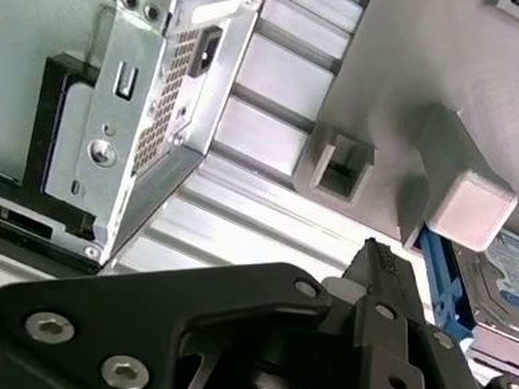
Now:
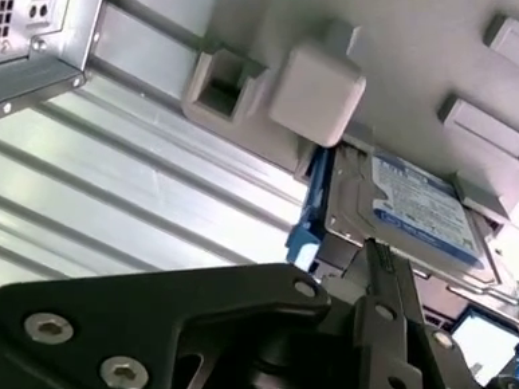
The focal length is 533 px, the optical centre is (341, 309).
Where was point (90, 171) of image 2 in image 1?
[202, 238]
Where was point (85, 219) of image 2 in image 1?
hidden
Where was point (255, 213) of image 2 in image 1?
hidden
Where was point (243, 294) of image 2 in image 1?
on the gripper
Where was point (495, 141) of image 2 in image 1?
out of view
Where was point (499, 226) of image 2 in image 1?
out of view
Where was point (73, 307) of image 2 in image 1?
on the gripper
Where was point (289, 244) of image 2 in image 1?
hidden
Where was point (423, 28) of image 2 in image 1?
out of view
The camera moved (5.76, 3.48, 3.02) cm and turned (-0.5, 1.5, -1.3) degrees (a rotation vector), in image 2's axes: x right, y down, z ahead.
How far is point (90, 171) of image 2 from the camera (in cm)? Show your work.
Match in image 1: (202, 238)
Lens distortion: small
Corrected for the turn = (202, 238) rotated by (0.5, -1.5, 1.3) degrees = (189, 229)
Shift in x = 189 - 90 = 99 px
Pixels from centre = 189 - 341 = -152 px
Depth = (focal length * move right - pixels from centre * move ahead) / shift = (533 * 5.76 - (-152) * 3.02) / 99 = (3070.08 - (-459.04)) / 99 = 3529.12 / 99 = 35.6 cm
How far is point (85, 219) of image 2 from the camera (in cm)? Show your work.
Match in image 1: hidden, so can't triangulate
Estimated depth: about 37.0 cm
